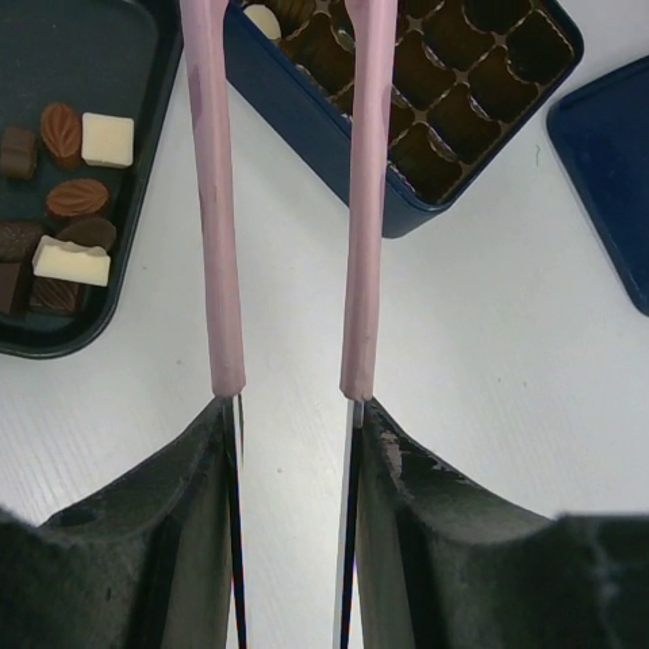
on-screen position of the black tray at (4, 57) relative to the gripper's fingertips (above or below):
above
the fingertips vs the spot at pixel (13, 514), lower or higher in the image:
higher
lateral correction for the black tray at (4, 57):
left
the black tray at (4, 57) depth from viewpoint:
12.9 inches
